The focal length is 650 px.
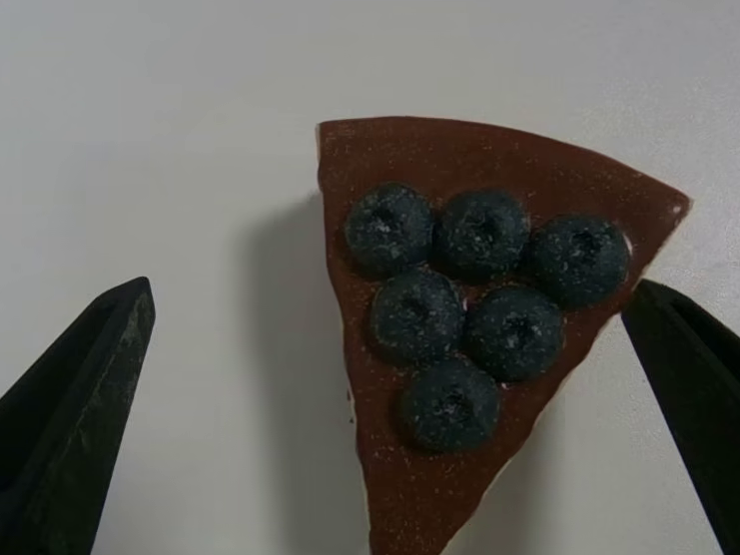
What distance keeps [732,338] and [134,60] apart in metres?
0.172

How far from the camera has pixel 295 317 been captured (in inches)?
6.77

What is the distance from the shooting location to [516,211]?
0.114 meters

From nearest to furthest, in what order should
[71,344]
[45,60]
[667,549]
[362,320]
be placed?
[71,344] < [362,320] < [667,549] < [45,60]

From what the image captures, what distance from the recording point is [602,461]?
6.19 inches

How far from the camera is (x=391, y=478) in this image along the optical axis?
11.6cm

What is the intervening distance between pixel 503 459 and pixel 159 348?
0.102 meters

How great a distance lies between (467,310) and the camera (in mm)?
117

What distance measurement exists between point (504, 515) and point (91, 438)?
106 millimetres

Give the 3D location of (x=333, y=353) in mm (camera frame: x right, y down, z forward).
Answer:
(-10, 20, 170)

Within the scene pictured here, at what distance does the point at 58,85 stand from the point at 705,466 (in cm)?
19.3

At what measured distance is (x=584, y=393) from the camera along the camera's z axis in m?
0.161

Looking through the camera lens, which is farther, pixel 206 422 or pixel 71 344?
pixel 206 422

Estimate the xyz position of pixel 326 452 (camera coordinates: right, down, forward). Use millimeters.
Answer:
(-11, 45, 165)

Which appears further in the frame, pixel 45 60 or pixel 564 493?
pixel 45 60

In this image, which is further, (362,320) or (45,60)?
(45,60)

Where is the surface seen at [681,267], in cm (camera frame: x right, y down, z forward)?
(7.7, -0.2, 16.4)

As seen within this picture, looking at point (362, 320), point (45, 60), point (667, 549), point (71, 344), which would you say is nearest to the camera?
point (71, 344)

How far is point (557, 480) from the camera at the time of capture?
0.157 meters

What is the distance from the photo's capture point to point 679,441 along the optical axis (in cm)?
10.6

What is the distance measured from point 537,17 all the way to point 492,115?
3.0cm

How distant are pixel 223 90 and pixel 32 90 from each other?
0.199 ft

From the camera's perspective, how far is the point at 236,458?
16.6 centimetres
